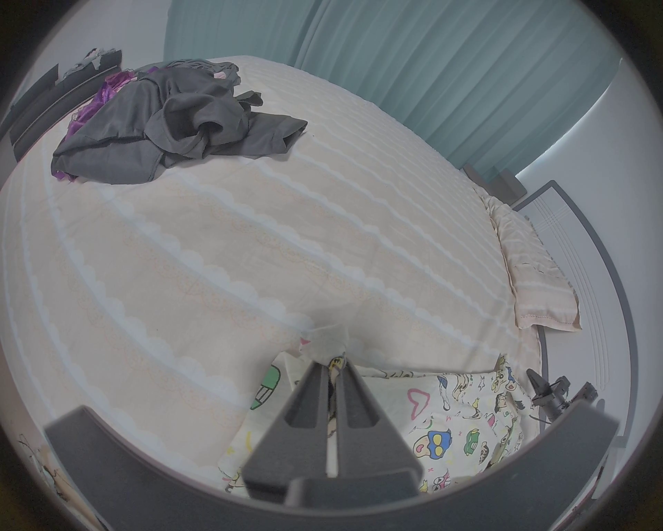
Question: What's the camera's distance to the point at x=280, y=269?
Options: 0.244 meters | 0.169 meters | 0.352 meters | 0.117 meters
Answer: 0.169 meters

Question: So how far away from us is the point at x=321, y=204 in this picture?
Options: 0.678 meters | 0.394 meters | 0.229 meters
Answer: 0.229 meters

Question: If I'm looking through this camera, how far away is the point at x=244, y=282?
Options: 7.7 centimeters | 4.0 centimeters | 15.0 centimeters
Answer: 15.0 centimeters

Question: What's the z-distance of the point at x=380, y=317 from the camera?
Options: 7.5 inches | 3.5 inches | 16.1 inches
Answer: 7.5 inches

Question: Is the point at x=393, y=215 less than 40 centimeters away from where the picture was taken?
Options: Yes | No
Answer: Yes

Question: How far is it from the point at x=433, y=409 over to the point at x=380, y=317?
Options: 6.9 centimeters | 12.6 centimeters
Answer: 12.6 centimeters

